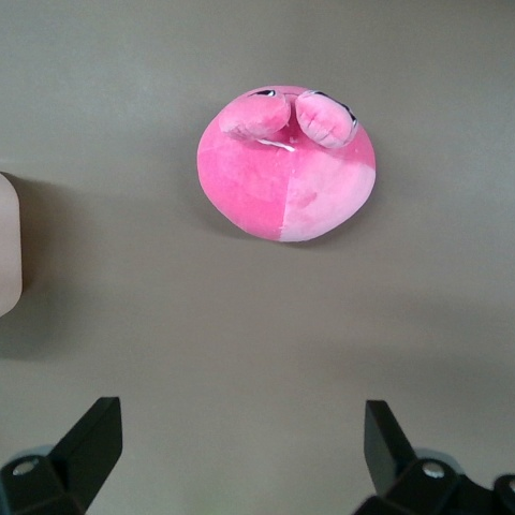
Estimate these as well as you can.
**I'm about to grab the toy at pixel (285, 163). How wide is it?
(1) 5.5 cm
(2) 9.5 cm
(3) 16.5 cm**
3

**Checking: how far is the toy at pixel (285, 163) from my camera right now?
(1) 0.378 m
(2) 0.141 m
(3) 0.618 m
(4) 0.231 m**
1

